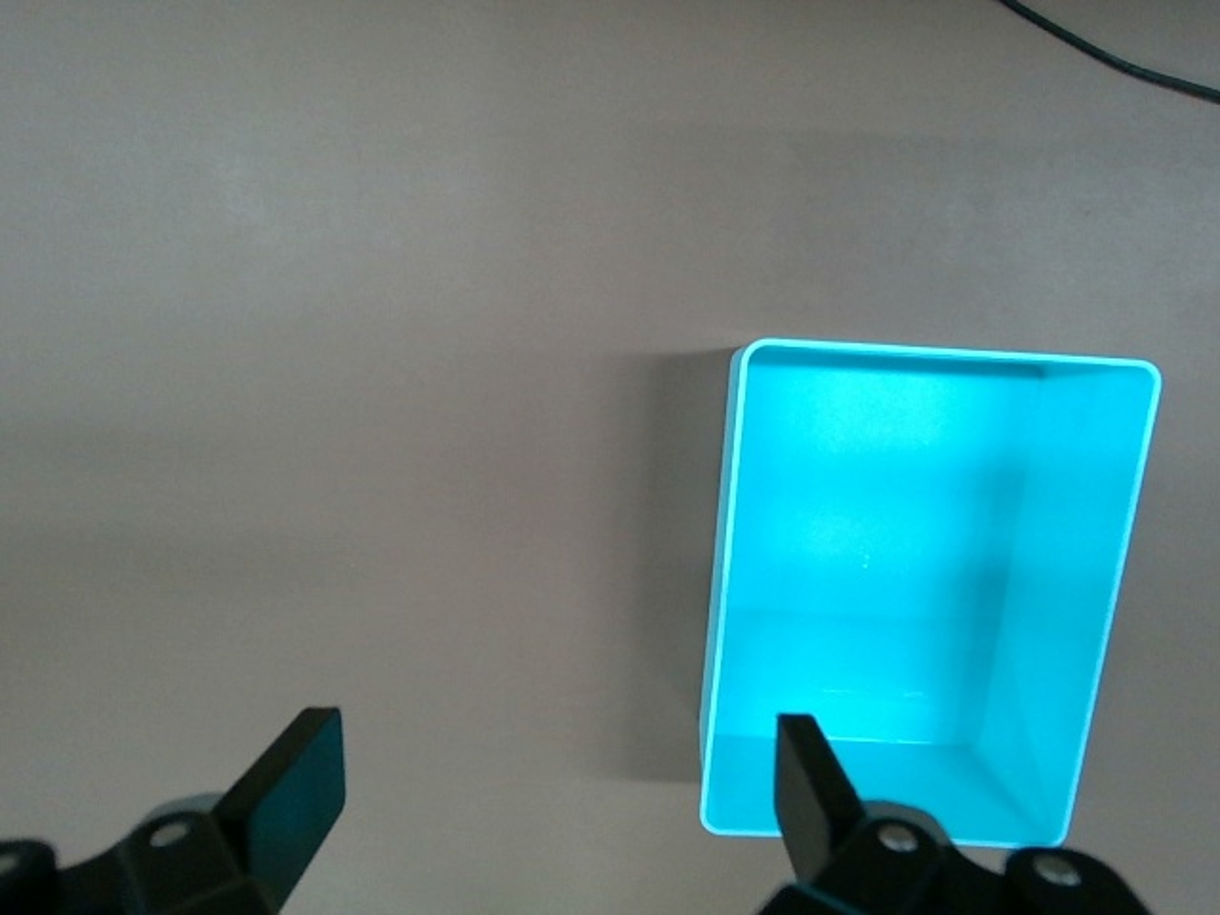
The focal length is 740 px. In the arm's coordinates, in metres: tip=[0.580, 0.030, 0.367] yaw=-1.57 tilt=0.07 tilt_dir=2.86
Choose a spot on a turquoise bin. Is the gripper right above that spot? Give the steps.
Turquoise bin: pixel (929, 504)
Spot straight below the gripper: (603, 457)
Error right in the image ≈ 0.225 m
Error up in the image ≈ -0.034 m
Image right, in the arm's axes = (cos(yaw), sin(yaw)) = (cos(-1.57), sin(-1.57)) = (0.001, -1.000)
Image up, in the arm's axes = (-sin(yaw), cos(yaw)) = (1.000, 0.001)
Move = error right × image right + error up × image up = 0.225 × (0.001, -1.000) + (-0.034) × (1.000, 0.001) = (-0.034, -0.225) m
Goal = tip + move = (0.580, 0.030) + (-0.034, -0.225) = (0.546, -0.195) m
Length of the move = √((-0.034)² + (-0.225)²) = 0.228 m
Lined up (within 0.02 m)? 0.228 ≥ 0.02, so no
